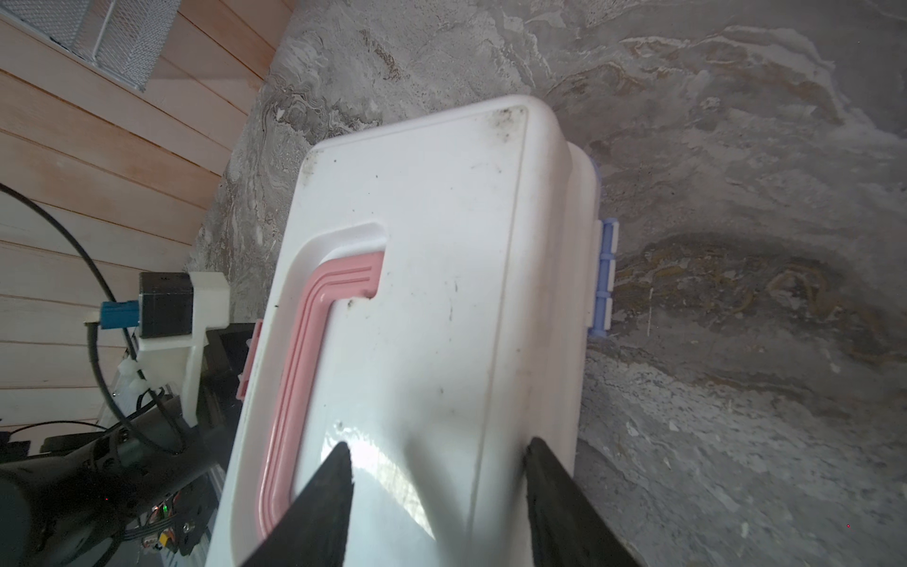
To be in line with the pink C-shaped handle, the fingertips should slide 0.037 meters to the left.
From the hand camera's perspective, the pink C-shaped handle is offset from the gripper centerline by 0.023 meters up.
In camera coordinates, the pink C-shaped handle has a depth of 0.143 meters.
